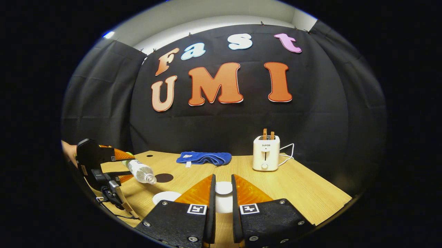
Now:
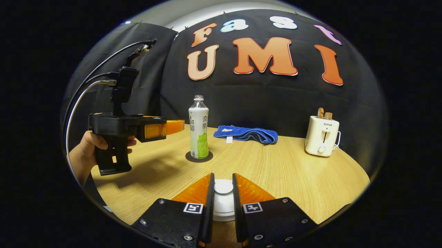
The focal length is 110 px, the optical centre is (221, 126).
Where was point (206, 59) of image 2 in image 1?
[166, 90]
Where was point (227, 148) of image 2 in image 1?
[186, 172]
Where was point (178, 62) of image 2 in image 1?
[144, 90]
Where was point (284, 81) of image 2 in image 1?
[231, 108]
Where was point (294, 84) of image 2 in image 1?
[240, 110]
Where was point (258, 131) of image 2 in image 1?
[210, 156]
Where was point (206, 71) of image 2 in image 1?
[167, 102]
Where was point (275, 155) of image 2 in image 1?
[224, 174]
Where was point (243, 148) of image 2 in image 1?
[199, 171]
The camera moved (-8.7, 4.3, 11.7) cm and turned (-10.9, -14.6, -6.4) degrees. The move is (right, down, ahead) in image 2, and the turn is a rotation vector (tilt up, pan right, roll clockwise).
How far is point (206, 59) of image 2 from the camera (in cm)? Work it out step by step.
Match in image 1: (166, 90)
Lens distortion: too large to triangulate
Depth by eye ≈ 63.7 cm
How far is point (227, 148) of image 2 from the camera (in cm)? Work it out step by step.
Match in image 1: (186, 172)
Lens distortion: too large to triangulate
Depth by eye ≈ 42.5 cm
